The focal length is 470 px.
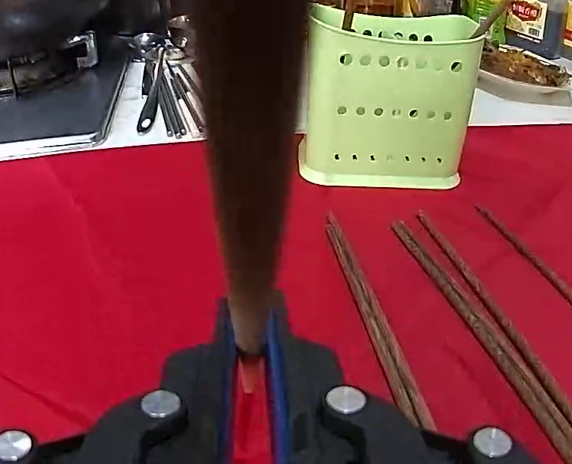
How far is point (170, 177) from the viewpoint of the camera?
389 mm

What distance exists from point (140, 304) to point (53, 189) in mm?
164

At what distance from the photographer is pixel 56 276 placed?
287 mm

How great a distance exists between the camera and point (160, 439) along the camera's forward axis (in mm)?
73

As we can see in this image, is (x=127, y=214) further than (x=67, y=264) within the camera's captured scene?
Yes

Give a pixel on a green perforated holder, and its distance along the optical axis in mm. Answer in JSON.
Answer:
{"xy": [388, 100], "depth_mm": 346}

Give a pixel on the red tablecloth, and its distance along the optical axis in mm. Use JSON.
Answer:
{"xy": [15, 280], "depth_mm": 280}

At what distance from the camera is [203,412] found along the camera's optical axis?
0.266 feet

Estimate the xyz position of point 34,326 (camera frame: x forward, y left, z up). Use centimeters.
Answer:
(25.2, 14.9, -5.9)

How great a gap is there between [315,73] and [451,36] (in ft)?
0.462

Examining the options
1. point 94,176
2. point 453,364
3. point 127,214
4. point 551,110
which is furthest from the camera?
point 551,110

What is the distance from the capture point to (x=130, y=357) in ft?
0.796

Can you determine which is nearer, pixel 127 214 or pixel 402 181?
pixel 127 214

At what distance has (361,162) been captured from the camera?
0.381 m

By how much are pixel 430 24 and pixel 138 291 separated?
329 mm

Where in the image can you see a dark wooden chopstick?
(241, 111)

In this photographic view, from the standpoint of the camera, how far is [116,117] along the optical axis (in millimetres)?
498

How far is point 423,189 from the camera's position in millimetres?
390

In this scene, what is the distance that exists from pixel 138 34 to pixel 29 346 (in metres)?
0.680

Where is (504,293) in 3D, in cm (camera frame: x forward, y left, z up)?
(29.3, -14.7, -4.3)
